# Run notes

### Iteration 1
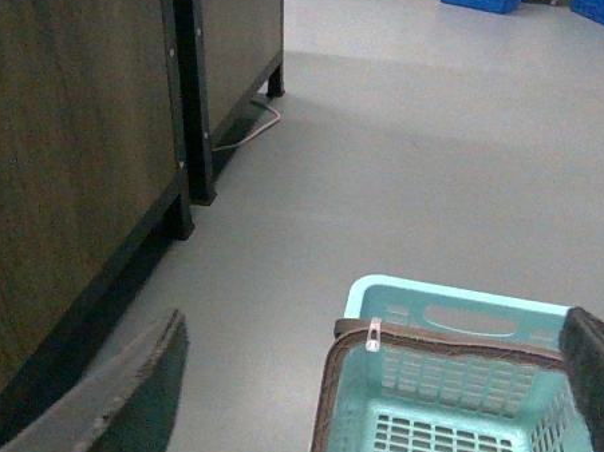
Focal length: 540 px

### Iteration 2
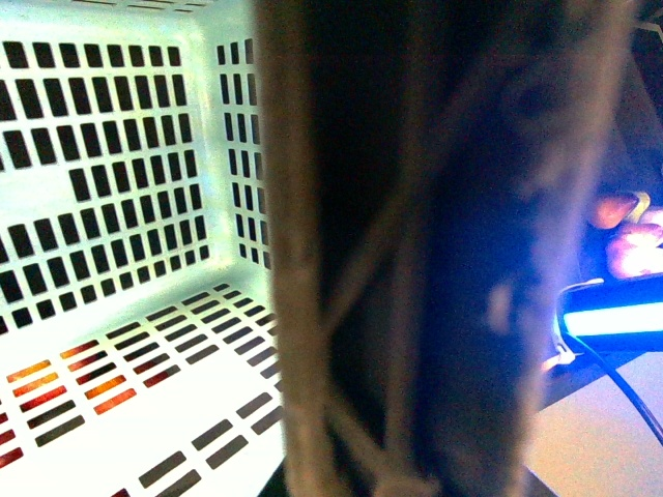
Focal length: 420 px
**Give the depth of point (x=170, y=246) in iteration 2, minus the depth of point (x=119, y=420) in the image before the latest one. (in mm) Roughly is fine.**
236

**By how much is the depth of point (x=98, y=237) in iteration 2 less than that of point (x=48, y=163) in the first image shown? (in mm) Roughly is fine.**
319

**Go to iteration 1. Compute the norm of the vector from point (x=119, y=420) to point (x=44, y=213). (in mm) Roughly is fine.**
585

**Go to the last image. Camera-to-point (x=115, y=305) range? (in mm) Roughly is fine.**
291

